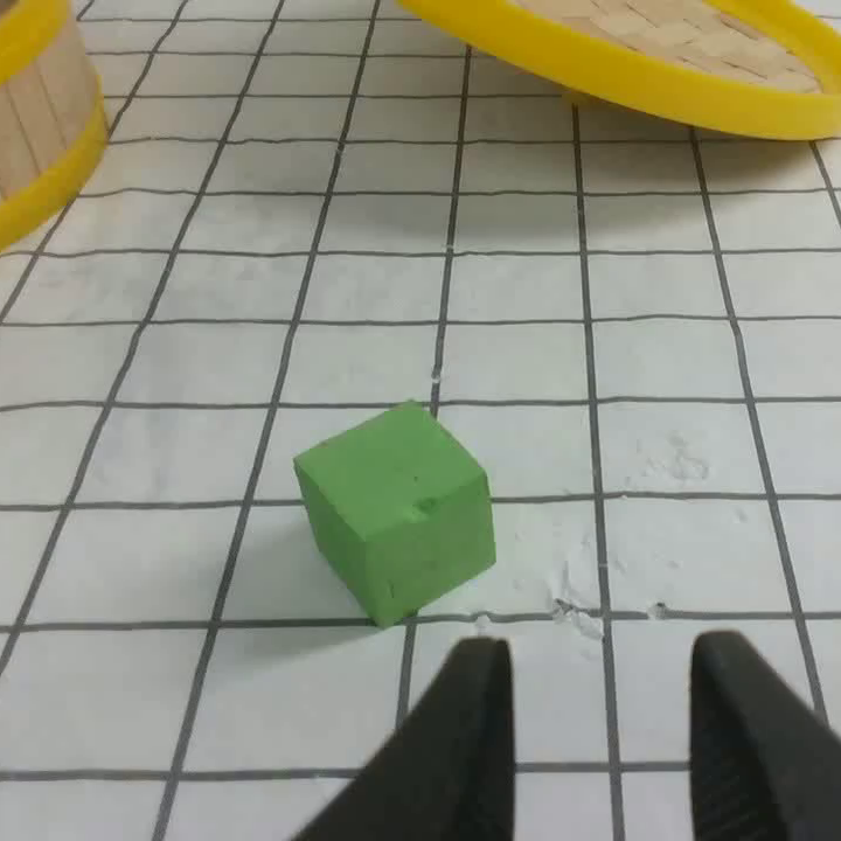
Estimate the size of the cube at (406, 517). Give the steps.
Real size: about 4.7 cm
Edge pixels: (354, 428), (449, 590)
Apparent size = sqrt((449 - 354)^2 + (590 - 428)^2) = 188 px
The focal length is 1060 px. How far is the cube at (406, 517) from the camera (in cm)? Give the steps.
Depth = focal length * real size / apparent size = 1060 * 4.7 / 188 = 26.5 cm
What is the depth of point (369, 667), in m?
0.254
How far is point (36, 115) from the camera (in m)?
0.379
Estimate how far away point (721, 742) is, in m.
0.099
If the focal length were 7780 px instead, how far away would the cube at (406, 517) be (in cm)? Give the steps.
Depth = focal length * real size / apparent size = 7780 * 4.7 / 188 = 194.5 cm
